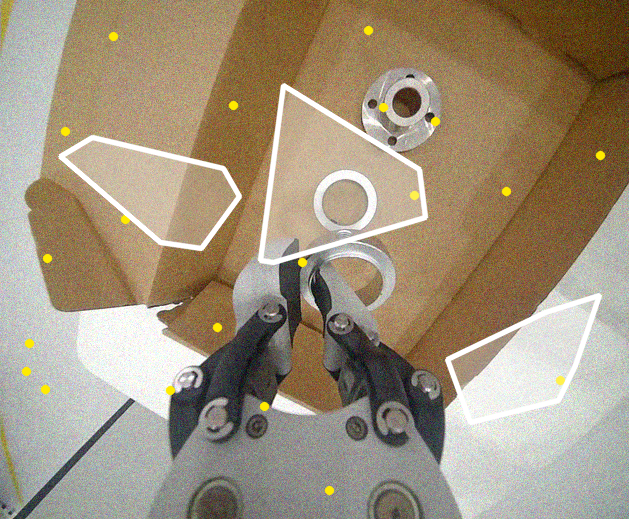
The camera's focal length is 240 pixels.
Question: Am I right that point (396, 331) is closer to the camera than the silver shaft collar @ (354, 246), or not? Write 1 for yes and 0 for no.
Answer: 0

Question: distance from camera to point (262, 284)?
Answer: 90 mm.

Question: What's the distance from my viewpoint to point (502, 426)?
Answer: 241 mm.

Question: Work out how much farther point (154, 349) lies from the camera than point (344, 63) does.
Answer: 109 mm.

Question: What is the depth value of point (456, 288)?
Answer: 202 mm.

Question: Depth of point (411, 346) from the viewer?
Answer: 223 mm.

